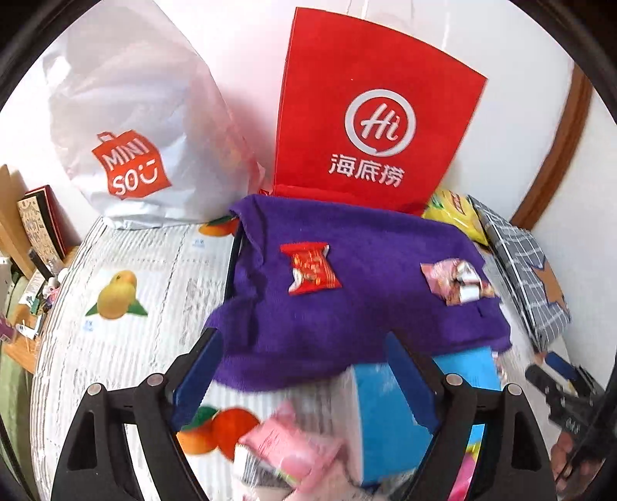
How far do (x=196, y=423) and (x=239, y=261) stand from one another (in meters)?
0.157

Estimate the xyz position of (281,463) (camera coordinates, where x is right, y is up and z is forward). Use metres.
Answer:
(-0.016, -0.134, 0.121)

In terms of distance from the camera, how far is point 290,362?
16.5 cm

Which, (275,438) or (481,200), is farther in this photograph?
(481,200)

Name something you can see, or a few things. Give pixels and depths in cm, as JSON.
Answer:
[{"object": "white plastic bag", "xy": [131, 135], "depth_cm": 15.5}, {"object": "red paper bag", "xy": [370, 127], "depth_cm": 22.5}, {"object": "purple cloth", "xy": [347, 308], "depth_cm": 24.1}, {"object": "bench", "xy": [127, 339], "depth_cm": 17.8}, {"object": "blurred pink packet", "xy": [293, 443], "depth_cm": 13.0}, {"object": "blue box", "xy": [390, 416], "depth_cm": 12.6}]

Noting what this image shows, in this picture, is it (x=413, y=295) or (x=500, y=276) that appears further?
(x=500, y=276)

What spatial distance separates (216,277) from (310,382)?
14.4cm

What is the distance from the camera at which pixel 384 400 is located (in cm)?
13.3

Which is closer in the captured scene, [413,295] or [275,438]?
[275,438]

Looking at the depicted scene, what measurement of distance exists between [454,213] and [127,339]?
49.9 cm

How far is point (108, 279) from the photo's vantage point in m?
0.211

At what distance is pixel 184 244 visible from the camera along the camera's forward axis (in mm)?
263

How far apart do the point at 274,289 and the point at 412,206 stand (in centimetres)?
22.5

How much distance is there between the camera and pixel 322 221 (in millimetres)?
307

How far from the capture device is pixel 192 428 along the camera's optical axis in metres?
0.146

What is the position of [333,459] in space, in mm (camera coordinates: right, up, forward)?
(21, -138, 129)

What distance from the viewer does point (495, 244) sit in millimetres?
333

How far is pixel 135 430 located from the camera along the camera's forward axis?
128 millimetres
